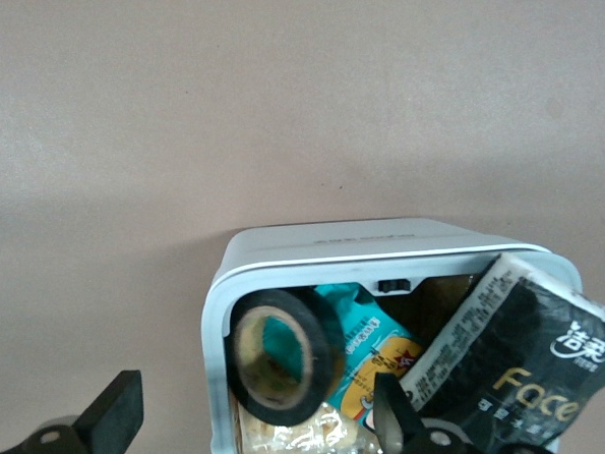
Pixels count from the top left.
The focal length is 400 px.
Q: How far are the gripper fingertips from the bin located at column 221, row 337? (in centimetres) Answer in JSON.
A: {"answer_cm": 3.6}
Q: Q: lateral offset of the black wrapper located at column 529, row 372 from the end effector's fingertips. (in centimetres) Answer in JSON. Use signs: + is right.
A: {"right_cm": 9.5}
